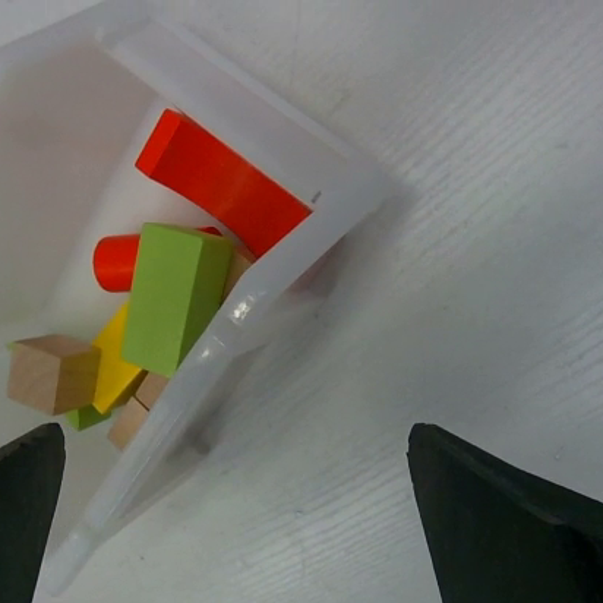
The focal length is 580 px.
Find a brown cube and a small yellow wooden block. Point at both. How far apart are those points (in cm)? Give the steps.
Brown cube: at (54, 366), depth ≈ 21.4 cm
Small yellow wooden block: at (120, 376), depth ≈ 22.8 cm
Offset across the image ≈ 2.2 cm
Depth offset = 22.8 - 21.4 = 1.4 cm
Total distance = √(offset across the image² + depth offset²) = √(2.2² + 1.4²) = 2.6 cm
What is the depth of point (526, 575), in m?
0.090
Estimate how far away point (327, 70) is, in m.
0.205
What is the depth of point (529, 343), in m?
0.194
